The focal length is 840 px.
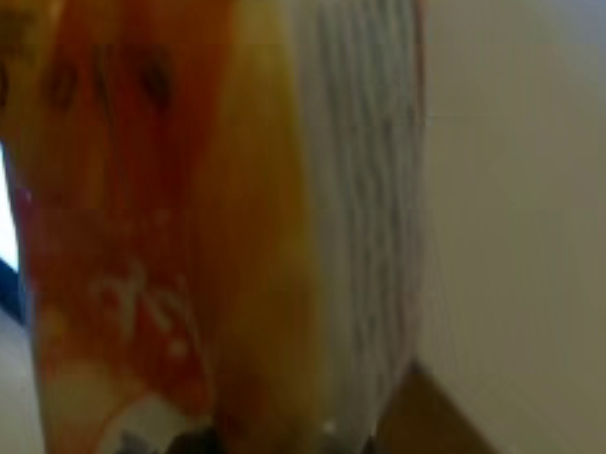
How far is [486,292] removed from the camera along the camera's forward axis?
0.887 feet

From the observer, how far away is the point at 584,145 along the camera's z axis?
217 mm

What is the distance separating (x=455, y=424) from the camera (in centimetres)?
32.4

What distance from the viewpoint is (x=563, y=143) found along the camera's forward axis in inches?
8.62

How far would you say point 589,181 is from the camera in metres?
0.225

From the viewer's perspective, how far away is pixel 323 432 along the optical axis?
0.076m

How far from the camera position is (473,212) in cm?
24.9

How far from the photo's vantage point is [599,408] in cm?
28.8

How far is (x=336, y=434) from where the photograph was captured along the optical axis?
0.254 ft
